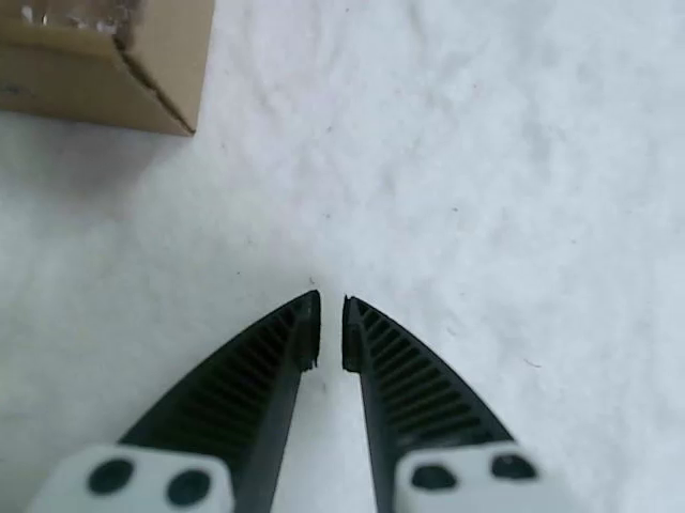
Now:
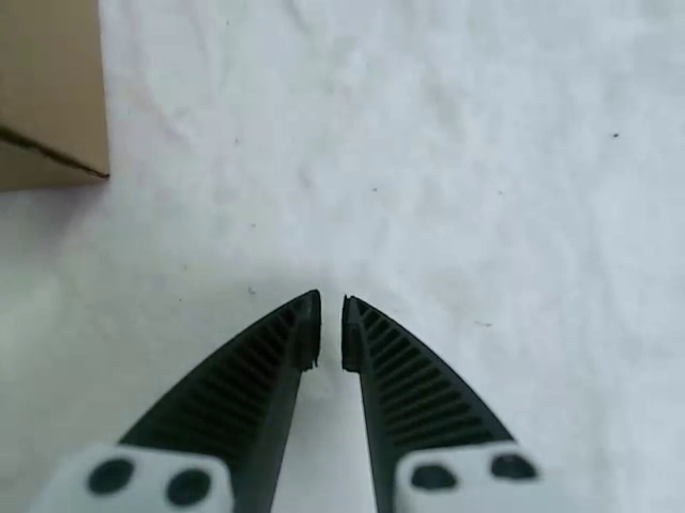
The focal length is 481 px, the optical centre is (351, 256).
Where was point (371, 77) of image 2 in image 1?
[473, 98]
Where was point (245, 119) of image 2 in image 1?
[341, 109]
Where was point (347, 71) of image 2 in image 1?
[451, 85]
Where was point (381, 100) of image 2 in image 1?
[478, 123]
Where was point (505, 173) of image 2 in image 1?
[581, 222]
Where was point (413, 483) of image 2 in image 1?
on the gripper
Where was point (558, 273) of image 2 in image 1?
[610, 329]
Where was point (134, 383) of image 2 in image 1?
[176, 346]
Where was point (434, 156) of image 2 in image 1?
[517, 189]
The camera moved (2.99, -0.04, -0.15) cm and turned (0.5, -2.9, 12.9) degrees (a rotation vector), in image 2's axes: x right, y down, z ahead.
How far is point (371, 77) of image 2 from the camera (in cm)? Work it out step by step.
Same point in image 1: (473, 98)
Lens distortion: small
Corrected for the turn = (473, 98) rotated by (-0.5, 2.9, -12.9) degrees = (460, 75)
Parallax in x = 460 - 371 = 89 px
Pixels from centre = 460 - 351 = 109 px
Depth = (focal length * move right - pixels from centre * move ahead) / parallax = (481 * 2.99 - 109 * (-0.15)) / 89 = (1438.19 - (-16.35)) / 89 = 1454.54 / 89 = 16.3 cm
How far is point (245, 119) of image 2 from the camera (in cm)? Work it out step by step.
Same point in image 1: (341, 109)
Lens distortion: small
Corrected for the turn = (341, 109) rotated by (-0.5, 2.9, -12.9) degrees = (333, 117)
Parallax in x = 333 - 245 = 88 px
Pixels from centre = 333 - 351 = -18 px
Depth = (focal length * move right - pixels from centre * move ahead) / parallax = (481 * 2.99 - (-18) * (-0.15)) / 88 = (1438.19 - 2.7) / 88 = 1435.49 / 88 = 16.3 cm
